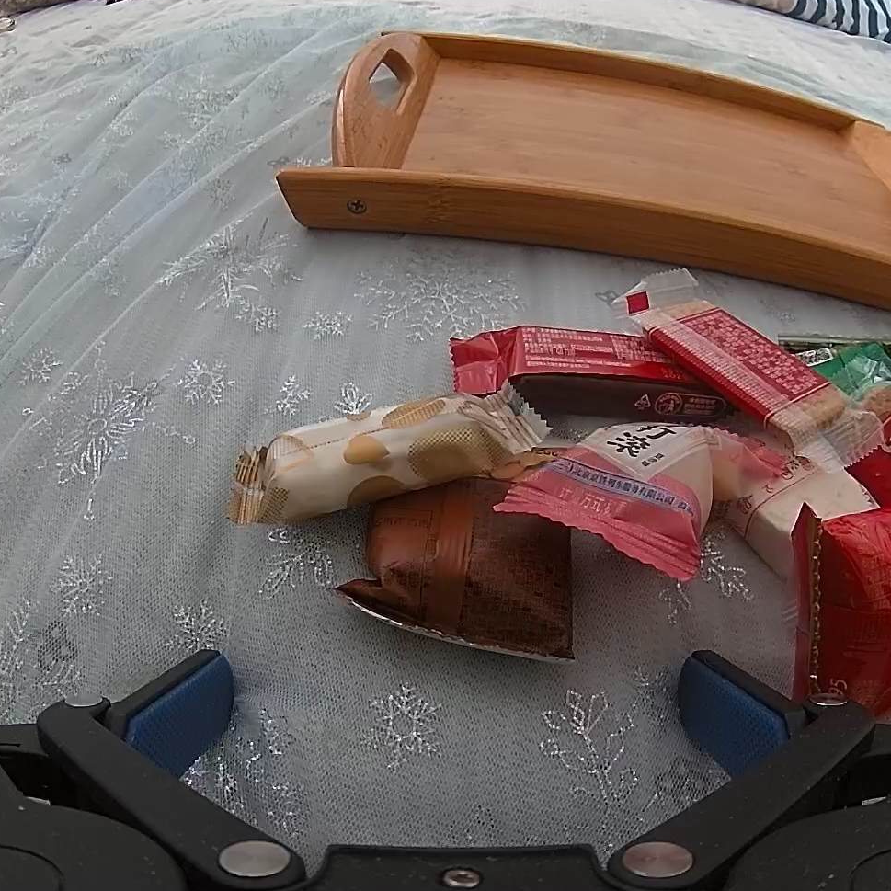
In terms of width, is the brown snack pack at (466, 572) larger than 9.3 centimetres?
[1] Yes
[2] No
2

Depth relative to the camera, the brown snack pack vs the wooden tray at (512, 141): closer or farther?
[1] farther
[2] closer
2

To bring the brown snack pack over to the wooden tray at (512, 141), does the robot need to move it down or up in the image?
[1] down
[2] up
2

